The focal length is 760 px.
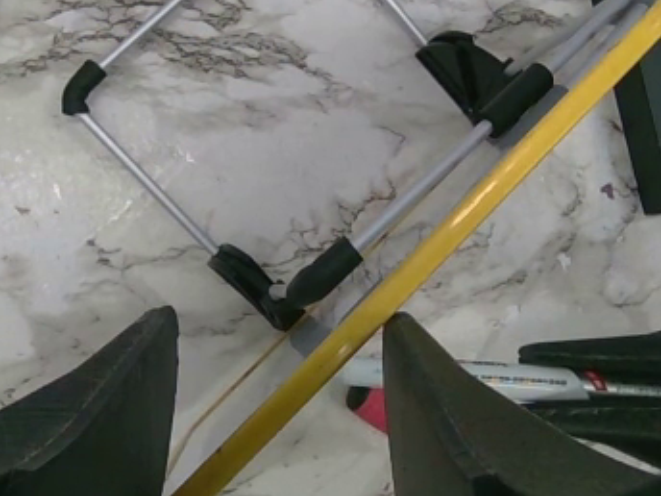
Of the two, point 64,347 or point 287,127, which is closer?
point 64,347

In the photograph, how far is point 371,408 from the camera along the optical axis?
35.0 centimetres

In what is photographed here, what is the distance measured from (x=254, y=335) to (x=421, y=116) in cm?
13.7

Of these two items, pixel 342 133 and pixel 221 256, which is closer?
pixel 221 256

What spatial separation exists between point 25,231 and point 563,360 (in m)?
0.238

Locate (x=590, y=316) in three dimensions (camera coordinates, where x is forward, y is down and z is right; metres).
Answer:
(0.401, 0.036, 0.137)

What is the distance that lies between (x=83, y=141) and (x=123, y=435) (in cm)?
25.8

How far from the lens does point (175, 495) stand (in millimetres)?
143

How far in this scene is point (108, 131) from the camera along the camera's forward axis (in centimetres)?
34.2

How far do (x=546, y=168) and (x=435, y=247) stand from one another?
0.273 meters

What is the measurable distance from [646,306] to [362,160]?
17.6 centimetres

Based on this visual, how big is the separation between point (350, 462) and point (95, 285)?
148 millimetres

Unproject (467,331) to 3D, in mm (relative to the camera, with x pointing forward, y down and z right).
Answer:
(384, 42, 69)

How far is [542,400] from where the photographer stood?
20.9 cm

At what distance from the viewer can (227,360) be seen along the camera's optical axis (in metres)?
0.354

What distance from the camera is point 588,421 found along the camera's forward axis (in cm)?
20.2

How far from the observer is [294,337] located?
35.6 cm

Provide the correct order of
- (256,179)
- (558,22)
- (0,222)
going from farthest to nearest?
(558,22) → (256,179) → (0,222)

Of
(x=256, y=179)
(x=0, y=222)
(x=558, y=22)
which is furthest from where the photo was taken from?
(x=558, y=22)

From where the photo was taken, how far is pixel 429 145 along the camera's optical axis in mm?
380

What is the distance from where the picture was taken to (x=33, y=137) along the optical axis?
1.094 feet

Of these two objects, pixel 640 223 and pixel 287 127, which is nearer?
pixel 287 127

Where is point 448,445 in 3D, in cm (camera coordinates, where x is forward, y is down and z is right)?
(8.3, 2.2, 1.3)
